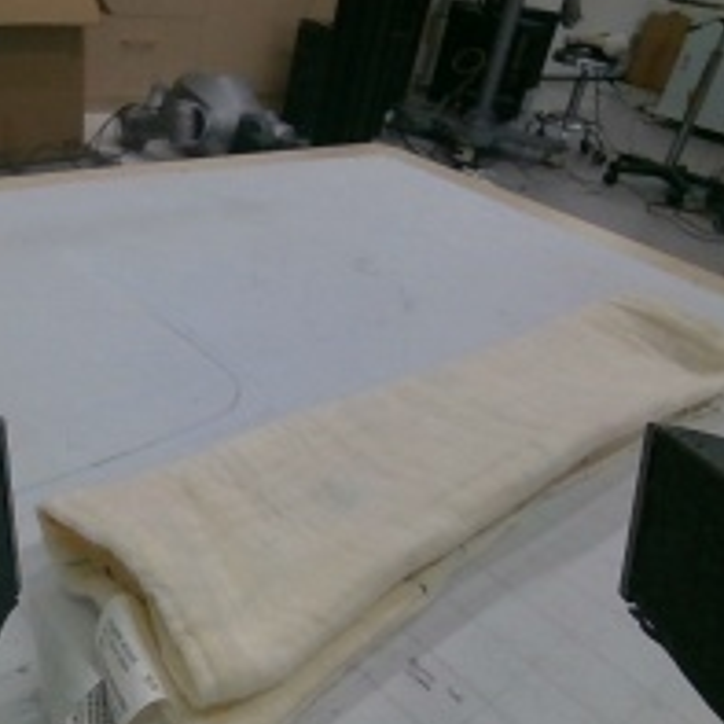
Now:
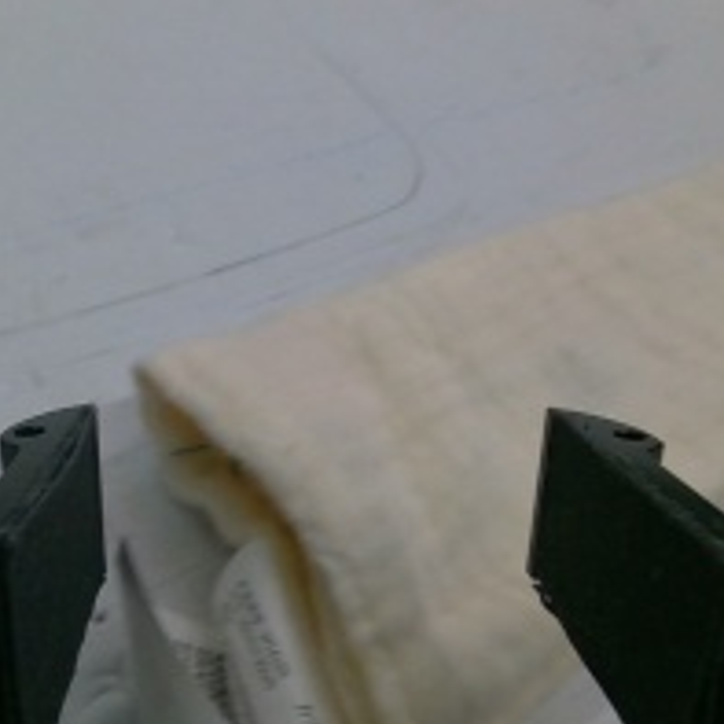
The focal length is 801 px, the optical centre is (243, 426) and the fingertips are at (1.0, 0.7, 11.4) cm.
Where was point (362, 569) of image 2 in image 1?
[177, 592]
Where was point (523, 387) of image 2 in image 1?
[297, 505]
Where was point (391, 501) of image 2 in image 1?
[205, 570]
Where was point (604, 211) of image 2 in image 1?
[353, 399]
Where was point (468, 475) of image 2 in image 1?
[259, 556]
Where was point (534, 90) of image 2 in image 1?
[322, 333]
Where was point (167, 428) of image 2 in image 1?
[61, 548]
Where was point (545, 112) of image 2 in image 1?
[329, 346]
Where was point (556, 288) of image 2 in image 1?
[319, 446]
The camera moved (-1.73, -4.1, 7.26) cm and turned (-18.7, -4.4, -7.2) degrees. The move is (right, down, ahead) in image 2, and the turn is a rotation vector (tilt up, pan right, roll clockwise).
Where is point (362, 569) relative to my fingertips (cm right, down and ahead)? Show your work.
In image 1: (177, 592)
Lens distortion: small
With the camera's turn undone = (177, 592) rotated by (18.7, 4.4, 7.2) degrees = (236, 323)
Parallax in y = 323 - 569 = -246 px
Pixels from centre = 323 - 426 = -103 px
Depth = (focal length * move down - pixels from centre * move ahead) / parallax = (801 * (-4.1) - (-103) * 7.26) / (-246) = (-3284.1 - (-747.78)) / (-246) = -2536.32 / (-246) = 10.3 cm
Right of the camera = (x - centre x) * depth / focal length = (362 - 243) * 10.3 / 801 = 1.5 cm
Down from the camera = (y - centre y) * depth / focal length = (569 - 426) * 10.3 / 801 = 1.8 cm
From the fingertips = (right, down, depth) - fingertips = (1.5, 1.8, 10.3) - (1.0, 0.7, 11.4) = (0.5, 1.1, -1.1) cm
Would the fingertips close on that exact spot? yes
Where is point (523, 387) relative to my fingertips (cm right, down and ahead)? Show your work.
In image 1: (297, 505)
Lens distortion: small
With the camera's turn undone = (297, 505) rotated by (18.7, 4.4, 7.2) degrees = (368, 251)
Parallax in x = 368 - 523 = -155 px
Pixels from centre = 368 - 243 = 125 px
Depth = (focal length * move right - pixels from centre * move ahead) / parallax = (801 * (-1.73) - 125 * 7.26) / (-155) = (-1385.73 - 907.5) / (-155) = -2293.23 / (-155) = 14.8 cm
Right of the camera = (x - centre x) * depth / focal length = (523 - 243) * 14.8 / 801 = 5.2 cm
Down from the camera = (y - centre y) * depth / focal length = (387 - 426) * 14.8 / 801 = -0.7 cm
From the fingertips = (right, down, depth) - fingertips = (5.2, -0.7, 14.8) - (1.0, 0.7, 11.4) = (4.2, -1.4, 3.4) cm
Would the fingertips close on that exact spot? no
